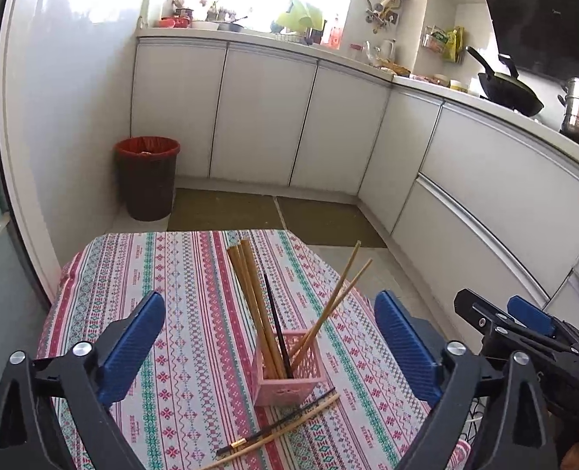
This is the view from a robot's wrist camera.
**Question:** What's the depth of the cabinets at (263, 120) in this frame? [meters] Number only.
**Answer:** 1.129

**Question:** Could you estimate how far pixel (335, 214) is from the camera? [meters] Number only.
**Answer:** 1.407

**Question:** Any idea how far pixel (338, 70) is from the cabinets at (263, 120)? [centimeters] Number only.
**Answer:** 42.8

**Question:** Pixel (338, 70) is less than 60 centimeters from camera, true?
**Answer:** no

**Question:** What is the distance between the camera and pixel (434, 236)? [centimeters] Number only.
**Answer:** 91.2

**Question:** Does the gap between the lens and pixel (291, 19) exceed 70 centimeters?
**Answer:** yes

